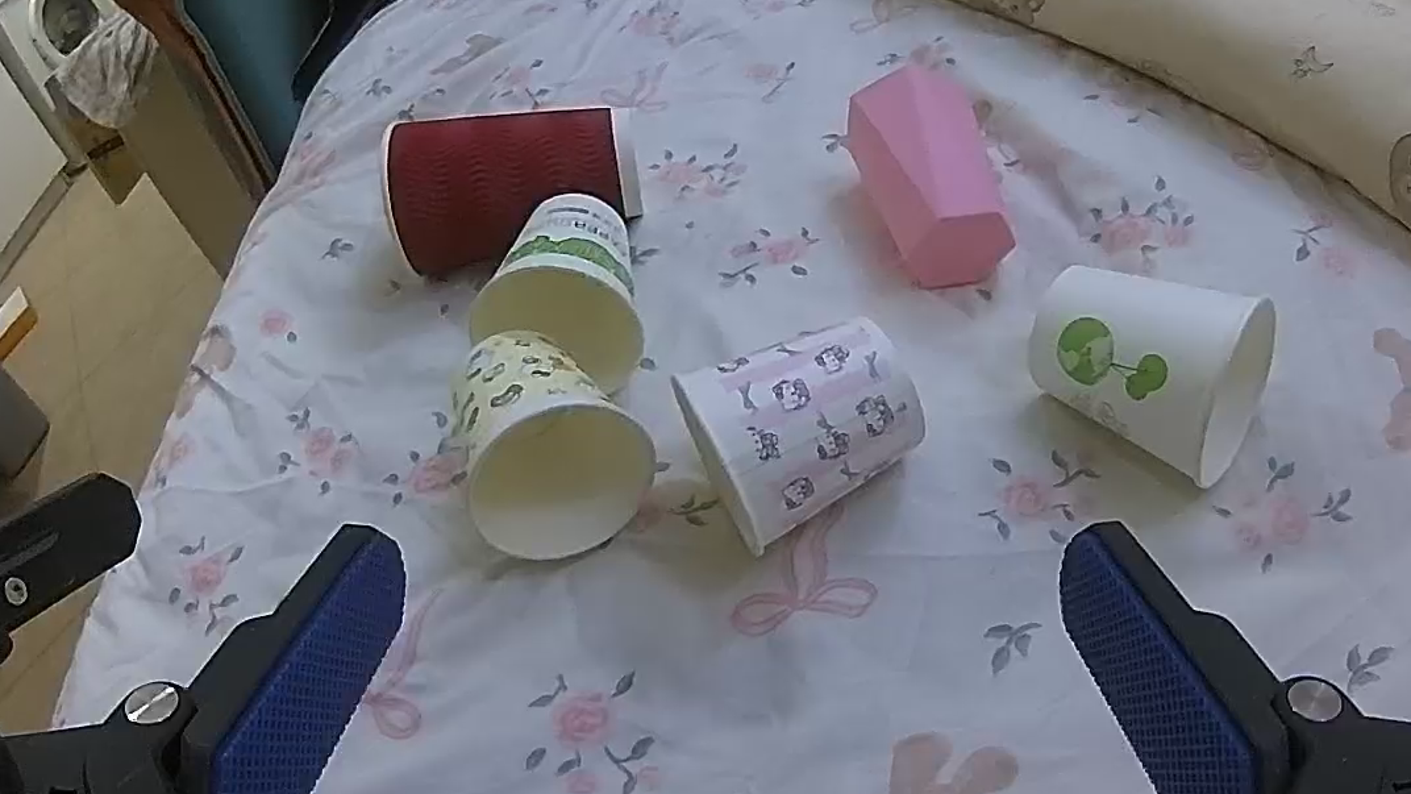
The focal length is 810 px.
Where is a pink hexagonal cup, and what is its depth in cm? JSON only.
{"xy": [928, 178], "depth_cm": 34.6}
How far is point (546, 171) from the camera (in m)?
0.393
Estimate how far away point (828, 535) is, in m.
0.284
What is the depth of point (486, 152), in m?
0.391
